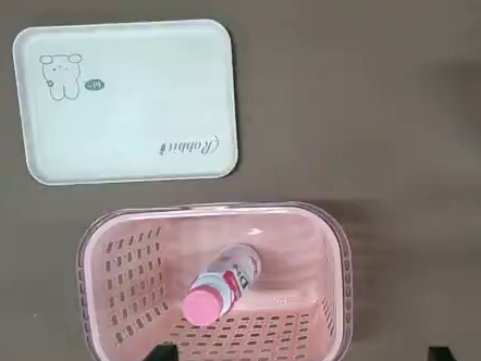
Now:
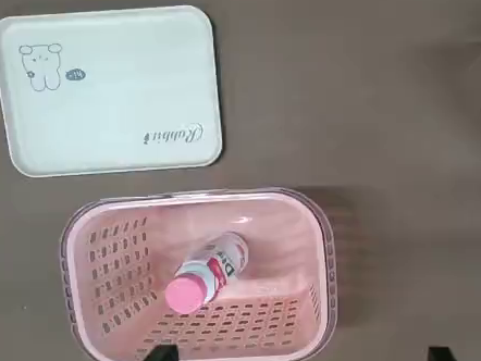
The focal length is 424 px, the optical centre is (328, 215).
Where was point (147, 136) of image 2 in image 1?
[163, 146]
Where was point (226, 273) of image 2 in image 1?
[241, 286]
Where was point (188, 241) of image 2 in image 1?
[201, 253]
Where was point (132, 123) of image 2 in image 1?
[148, 133]
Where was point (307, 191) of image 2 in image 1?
[324, 206]
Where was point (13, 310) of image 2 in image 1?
[23, 317]
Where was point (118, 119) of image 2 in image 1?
[134, 129]
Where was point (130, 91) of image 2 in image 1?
[147, 102]
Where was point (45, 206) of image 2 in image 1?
[59, 213]
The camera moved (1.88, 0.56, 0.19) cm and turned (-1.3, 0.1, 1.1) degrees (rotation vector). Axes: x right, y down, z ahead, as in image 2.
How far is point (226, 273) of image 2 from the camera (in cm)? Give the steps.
Same point in image 1: (241, 286)
Lens distortion: small
Without the rotation = (241, 286) rotated by (1.3, -0.1, -1.1) degrees = (242, 278)
Shift in x = 242 - 226 = 16 px
Pixels from centre = 242 - 328 = -86 px
Depth = (focal length · move right - pixels from centre · move ahead) / shift = (424 · 1.88 - (-86) · 0.19) / 16 = (797.12 - (-16.34)) / 16 = 813.46 / 16 = 50.8 cm
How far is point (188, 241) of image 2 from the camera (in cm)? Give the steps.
Same point in image 1: (201, 253)
Lens distortion: small
Without the rotation = (201, 253) rotated by (1.3, -0.1, -1.1) degrees = (201, 246)
Shift in x = 201 - 188 = 13 px
Pixels from centre = 201 - 328 = -127 px
Depth = (focal length · move right - pixels from centre · move ahead) / shift = (424 · 1.88 - (-127) · 0.19) / 13 = (797.12 - (-24.13)) / 13 = 821.25 / 13 = 63.2 cm
